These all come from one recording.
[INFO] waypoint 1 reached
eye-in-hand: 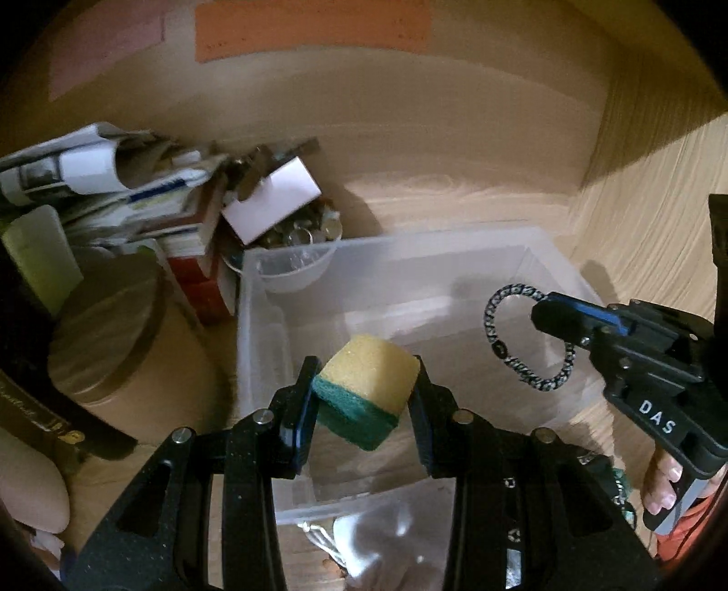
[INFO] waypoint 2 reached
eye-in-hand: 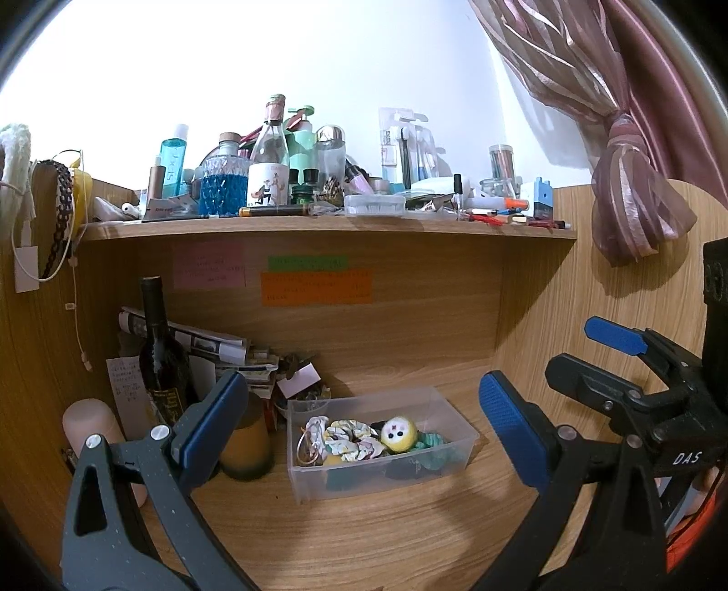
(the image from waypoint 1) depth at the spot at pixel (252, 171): 16.8 centimeters
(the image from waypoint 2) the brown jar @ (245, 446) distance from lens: 30.1 centimeters
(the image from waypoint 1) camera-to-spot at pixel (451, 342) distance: 22.4 centimeters
